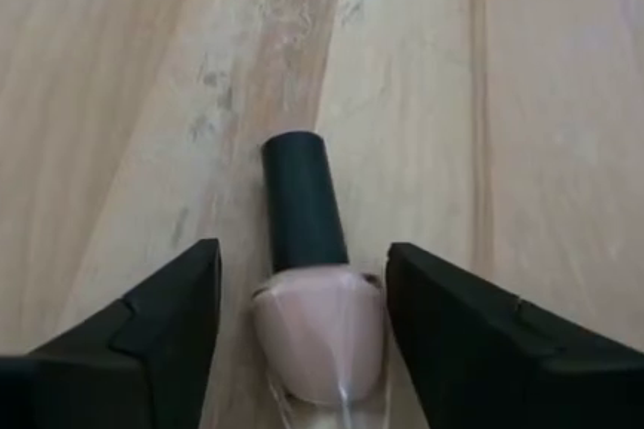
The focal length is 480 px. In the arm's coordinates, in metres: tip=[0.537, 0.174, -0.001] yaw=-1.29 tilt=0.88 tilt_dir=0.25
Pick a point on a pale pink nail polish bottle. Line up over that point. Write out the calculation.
Pale pink nail polish bottle: pixel (318, 330)
Where the gripper would land: (299, 257)
Error right in the image ≈ 0.000 m
Error up in the image ≈ -0.020 m
Image right, in the arm's axes = (cos(yaw), sin(yaw)) = (cos(-1.29), sin(-1.29)) = (0.277, -0.961)
Image up, in the arm's axes = (-sin(yaw), cos(yaw)) = (0.961, 0.277)
Move = error right * image right + error up * image up = 0.000 * (0.277, -0.961) + (-0.020) * (0.961, 0.277) = (-0.019, -0.006) m
New position = tip + move = (0.537, 0.174) + (-0.019, -0.006) = (0.518, 0.168) m
Length of the move = sqrt((-0.019)^2 + (-0.006)^2) = 0.01992 m
Lined up before the move (within 0.02 m)? 0.01992 < 0.02, so yes
